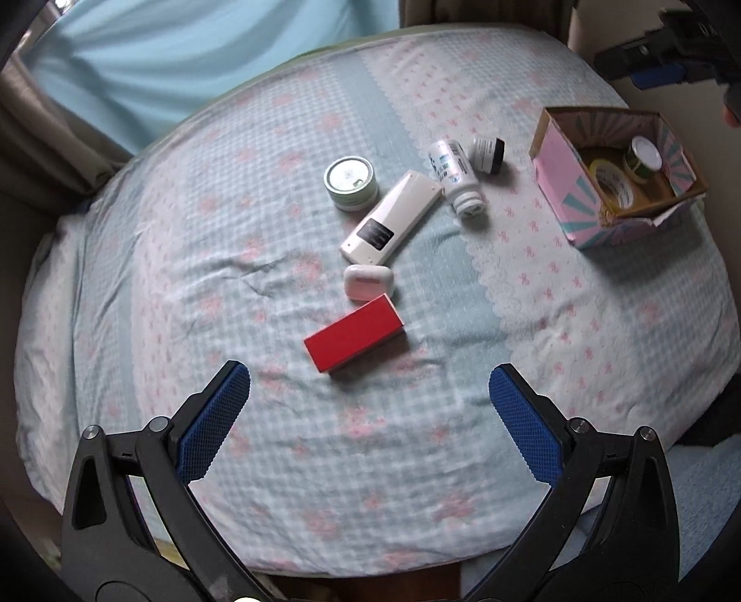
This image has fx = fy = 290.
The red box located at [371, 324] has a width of 4.3 centimeters.
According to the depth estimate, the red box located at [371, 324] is 29.9 centimeters from the camera.
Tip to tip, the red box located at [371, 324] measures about 10.4 centimeters.
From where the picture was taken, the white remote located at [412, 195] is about 36.2 centimeters away.
